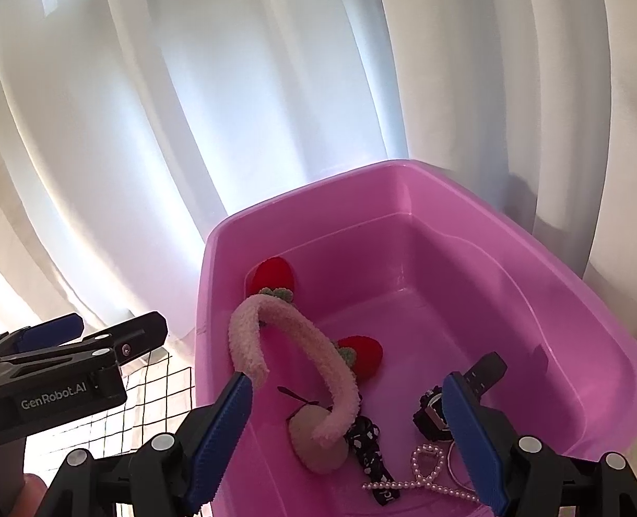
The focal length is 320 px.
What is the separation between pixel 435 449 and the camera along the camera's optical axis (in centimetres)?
26.0

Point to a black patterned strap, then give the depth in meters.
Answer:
(372, 456), 0.270 meters

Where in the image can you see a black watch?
(432, 414)

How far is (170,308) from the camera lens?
1.259ft

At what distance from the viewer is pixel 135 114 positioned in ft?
1.017

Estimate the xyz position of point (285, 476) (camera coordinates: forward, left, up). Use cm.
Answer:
(20.4, 2.8, -16.3)

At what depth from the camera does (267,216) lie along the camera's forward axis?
0.362 metres

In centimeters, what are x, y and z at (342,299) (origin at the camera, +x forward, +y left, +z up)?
(44.7, -3.3, -5.7)

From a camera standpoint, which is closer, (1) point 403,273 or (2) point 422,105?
(2) point 422,105

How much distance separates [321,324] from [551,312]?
0.314m

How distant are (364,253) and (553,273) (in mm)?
259

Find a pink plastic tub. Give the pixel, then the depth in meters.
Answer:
[602, 364], 0.136 meters

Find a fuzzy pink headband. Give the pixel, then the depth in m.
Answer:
(294, 328), 0.334 m

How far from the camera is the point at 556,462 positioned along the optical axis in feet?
0.169

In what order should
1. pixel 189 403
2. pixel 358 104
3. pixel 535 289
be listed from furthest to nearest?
pixel 189 403
pixel 358 104
pixel 535 289

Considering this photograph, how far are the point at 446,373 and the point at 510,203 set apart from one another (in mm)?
234

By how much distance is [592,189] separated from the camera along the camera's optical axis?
193mm

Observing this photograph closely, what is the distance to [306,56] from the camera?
0.285 metres

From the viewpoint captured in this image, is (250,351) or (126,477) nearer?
(126,477)

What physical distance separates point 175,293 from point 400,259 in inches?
11.82

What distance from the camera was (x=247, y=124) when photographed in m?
0.359
